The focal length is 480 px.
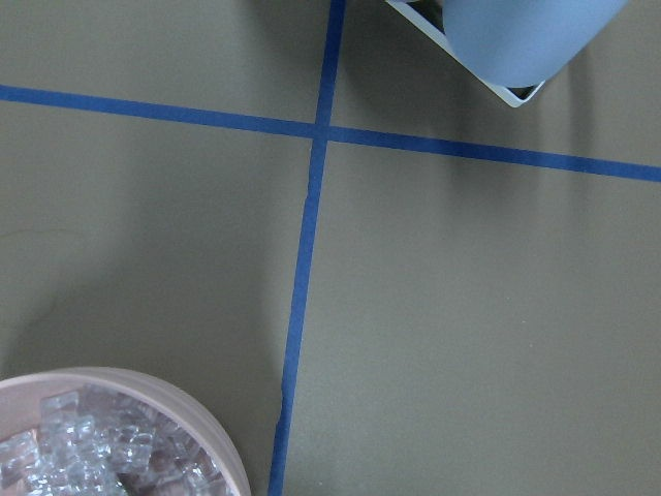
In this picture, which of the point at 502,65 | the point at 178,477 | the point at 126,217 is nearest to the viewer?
the point at 502,65

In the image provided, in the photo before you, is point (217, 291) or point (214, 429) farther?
point (217, 291)

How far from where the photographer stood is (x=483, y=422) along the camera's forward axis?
33.3cm

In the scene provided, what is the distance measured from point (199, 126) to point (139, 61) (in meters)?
0.060

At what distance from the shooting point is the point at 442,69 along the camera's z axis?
0.321m

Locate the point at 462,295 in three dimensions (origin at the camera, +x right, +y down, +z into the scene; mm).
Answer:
(90, 33, 328)

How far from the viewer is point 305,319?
0.332 meters

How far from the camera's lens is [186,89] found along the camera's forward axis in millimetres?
325

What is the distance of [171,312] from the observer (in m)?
0.334

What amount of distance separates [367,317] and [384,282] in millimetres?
27

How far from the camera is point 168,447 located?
0.304 meters

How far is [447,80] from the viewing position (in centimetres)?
32.1

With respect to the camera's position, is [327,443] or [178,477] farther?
[327,443]

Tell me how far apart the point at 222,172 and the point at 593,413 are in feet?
1.005

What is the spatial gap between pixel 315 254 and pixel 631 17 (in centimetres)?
26.4

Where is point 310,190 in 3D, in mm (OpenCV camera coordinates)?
(-15, -38, 327)

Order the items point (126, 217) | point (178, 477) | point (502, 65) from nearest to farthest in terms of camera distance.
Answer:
point (502, 65) < point (178, 477) < point (126, 217)

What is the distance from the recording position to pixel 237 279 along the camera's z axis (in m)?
0.332

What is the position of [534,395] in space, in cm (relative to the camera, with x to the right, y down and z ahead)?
(14.0, 10.3, 33.1)

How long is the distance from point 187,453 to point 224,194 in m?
0.170

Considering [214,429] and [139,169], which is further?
[139,169]

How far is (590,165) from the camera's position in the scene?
322mm

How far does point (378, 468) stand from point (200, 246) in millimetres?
199
